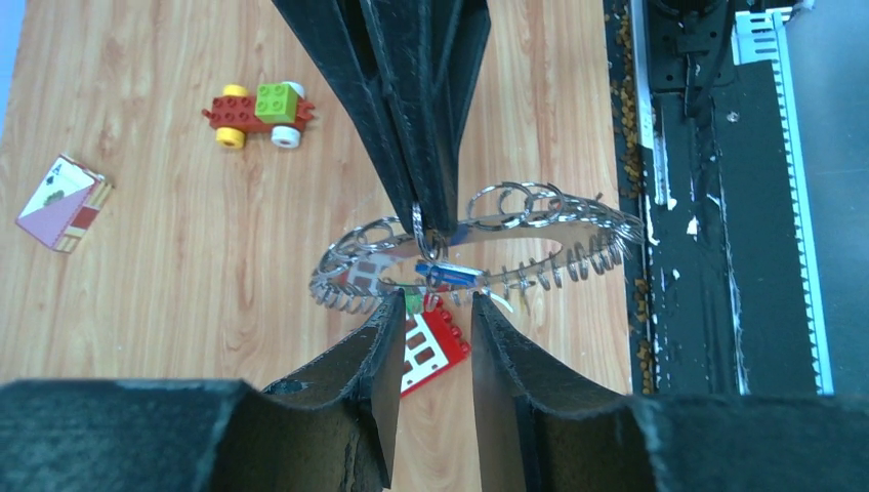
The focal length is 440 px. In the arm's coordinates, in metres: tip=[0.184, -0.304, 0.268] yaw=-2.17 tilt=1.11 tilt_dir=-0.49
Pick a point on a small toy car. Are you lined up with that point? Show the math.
Small toy car: at (273, 112)
Spot straight below the gripper: (498, 328)
Offset right in the picture: about -0.206 m
Offset up in the picture: about 0.199 m
Picture right, in the arm's axes = (cos(yaw), sin(yaw)) = (cos(-2.17), sin(-2.17)) = (-0.564, -0.826)
Picture up, in the arm's axes = (-sin(yaw), cos(yaw)) = (0.826, -0.564)
Move = offset right * picture right + offset up * picture up = -0.206 * (-0.564, -0.826) + 0.199 * (0.826, -0.564) = (0.281, 0.058) m
New position = tip + move = (0.184, -0.304) + (0.281, 0.058) = (0.465, -0.246) m
Distance to move = sqrt(0.281^2 + 0.058^2) = 0.287 m
Lined up (within 0.02 m)? 0.287 >= 0.02, so no
